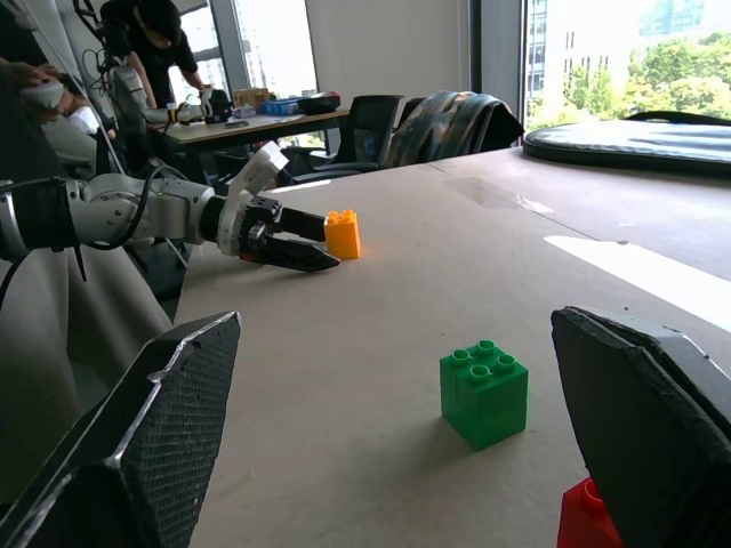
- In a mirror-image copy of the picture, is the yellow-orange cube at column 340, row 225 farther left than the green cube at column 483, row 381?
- No.
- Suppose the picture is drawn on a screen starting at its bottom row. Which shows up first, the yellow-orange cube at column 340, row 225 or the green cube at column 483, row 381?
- The green cube.
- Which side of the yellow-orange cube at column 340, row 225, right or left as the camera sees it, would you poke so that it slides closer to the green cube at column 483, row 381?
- Left.
